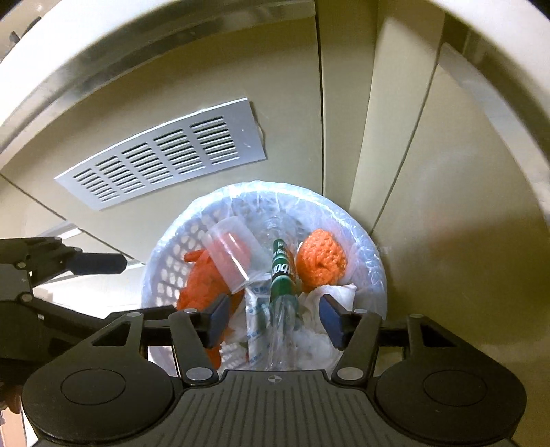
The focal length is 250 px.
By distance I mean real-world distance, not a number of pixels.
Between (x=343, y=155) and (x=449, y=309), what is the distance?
0.184m

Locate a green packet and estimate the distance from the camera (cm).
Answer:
[282,275], 20.4 cm

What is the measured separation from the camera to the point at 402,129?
0.501ft

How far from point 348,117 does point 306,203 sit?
3.70 inches

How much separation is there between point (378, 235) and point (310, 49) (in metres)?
0.195

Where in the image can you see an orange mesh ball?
(321, 258)

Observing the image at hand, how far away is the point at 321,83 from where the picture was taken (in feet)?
0.572

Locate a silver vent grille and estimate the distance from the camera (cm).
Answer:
(164, 155), 22.1 cm

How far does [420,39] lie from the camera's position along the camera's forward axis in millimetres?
89

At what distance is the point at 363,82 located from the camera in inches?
6.81

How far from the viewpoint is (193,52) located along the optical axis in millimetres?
136

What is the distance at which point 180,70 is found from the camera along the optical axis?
14.7 cm

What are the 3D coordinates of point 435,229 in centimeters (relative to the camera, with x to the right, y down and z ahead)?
(10.5, -0.5, 14.0)

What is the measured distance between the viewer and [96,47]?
0.106 meters

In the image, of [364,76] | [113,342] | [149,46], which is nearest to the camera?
[113,342]

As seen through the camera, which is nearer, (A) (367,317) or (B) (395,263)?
(A) (367,317)

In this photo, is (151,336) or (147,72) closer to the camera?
(151,336)

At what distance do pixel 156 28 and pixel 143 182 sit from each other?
0.169 metres

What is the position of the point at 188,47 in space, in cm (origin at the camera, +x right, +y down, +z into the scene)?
(-5.5, -12.5, 13.2)

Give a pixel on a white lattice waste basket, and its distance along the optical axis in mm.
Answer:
(164, 261), 263 mm

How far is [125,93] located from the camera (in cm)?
15.1
